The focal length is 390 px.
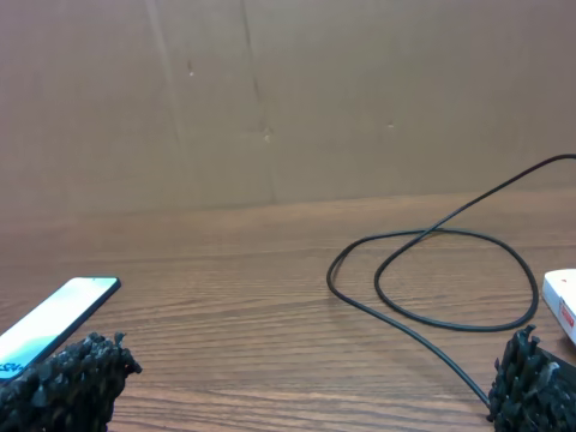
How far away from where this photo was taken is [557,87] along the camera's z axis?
50.8 cm

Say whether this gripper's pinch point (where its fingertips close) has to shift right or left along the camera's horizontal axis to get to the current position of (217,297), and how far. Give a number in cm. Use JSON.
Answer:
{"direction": "left", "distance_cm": 8.5}

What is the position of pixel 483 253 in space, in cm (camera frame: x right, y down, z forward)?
(22.5, 4.4, 43.4)

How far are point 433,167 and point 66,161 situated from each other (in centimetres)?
62.7

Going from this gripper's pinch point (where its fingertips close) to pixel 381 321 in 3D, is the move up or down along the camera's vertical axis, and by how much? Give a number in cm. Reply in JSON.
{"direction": "down", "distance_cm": 6.6}

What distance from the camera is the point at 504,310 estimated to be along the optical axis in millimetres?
348

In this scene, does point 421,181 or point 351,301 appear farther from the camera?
point 421,181

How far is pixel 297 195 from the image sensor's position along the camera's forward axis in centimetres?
65.0

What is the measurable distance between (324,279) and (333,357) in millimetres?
119

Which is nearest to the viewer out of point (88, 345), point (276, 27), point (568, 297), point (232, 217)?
point (88, 345)

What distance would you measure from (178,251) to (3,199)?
44.2 centimetres

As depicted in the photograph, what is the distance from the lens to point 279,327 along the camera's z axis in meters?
0.385

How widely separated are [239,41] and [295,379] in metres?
0.467

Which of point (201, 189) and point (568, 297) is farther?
point (201, 189)

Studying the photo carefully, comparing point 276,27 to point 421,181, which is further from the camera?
point 421,181

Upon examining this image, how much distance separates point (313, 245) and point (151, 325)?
216 millimetres

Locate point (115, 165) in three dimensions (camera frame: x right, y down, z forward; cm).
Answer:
(-29.7, -8.8, 69.3)

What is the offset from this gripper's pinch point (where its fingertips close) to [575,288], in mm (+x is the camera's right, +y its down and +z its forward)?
(224, 24, 200)

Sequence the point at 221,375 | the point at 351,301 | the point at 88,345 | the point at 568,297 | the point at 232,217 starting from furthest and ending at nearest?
the point at 232,217, the point at 351,301, the point at 221,375, the point at 568,297, the point at 88,345

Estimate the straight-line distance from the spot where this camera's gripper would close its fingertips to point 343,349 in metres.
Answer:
0.264

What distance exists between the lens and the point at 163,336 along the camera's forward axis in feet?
1.320

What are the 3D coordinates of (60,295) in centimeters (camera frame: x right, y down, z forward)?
(-27.5, 9.7, 48.8)

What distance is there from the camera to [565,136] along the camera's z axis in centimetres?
53.2

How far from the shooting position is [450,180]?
1.938ft

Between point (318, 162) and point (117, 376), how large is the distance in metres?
0.548

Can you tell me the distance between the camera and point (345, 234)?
0.530 metres

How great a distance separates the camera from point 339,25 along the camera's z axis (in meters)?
0.533
